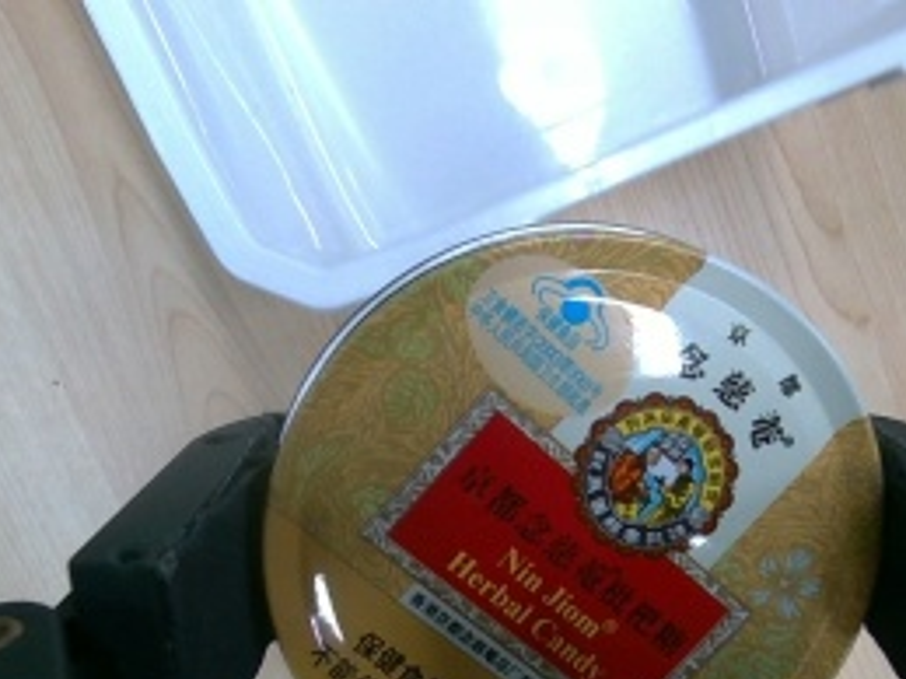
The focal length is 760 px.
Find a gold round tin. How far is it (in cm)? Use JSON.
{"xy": [571, 516], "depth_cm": 8.0}
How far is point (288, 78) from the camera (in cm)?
24.5
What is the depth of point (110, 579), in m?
0.06
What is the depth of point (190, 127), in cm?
12.8
